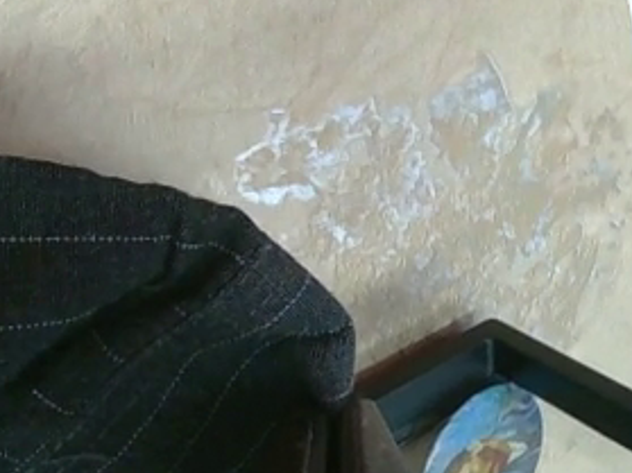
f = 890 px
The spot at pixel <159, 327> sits fifteen centimetres from the camera.
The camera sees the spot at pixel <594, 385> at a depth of eighteen centimetres.
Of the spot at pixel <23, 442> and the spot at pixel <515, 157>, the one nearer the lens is the spot at pixel <23, 442>.
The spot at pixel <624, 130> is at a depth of twenty-two centimetres.
